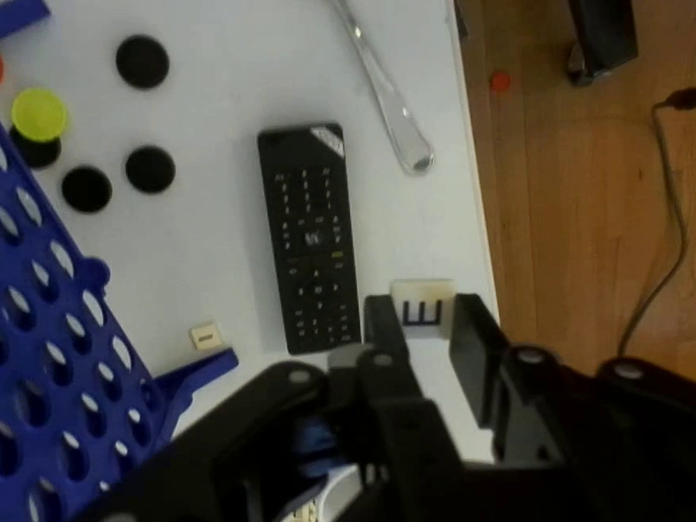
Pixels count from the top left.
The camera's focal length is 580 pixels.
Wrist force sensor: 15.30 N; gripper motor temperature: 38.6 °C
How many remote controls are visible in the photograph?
One

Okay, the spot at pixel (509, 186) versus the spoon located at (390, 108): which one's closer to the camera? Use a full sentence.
Of the spot at pixel (509, 186) and the spoon located at (390, 108), the shallower in depth is the spoon located at (390, 108).

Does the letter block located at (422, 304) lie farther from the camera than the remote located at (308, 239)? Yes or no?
no

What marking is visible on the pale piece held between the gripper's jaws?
A dark letter E

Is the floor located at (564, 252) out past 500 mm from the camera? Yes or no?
yes

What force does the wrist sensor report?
15.30 N

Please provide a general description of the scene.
A black gripper is positioned over a white table and holds a small, pale lettered piece. The table also bears a remote control, a metal utensil, several round discs and part of a blue frame with holes. A wooden floor with a dark cable is visible to the right.

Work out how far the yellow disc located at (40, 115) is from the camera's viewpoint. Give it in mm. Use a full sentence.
The yellow disc located at (40, 115) lies at roughly 364 mm from the camera.

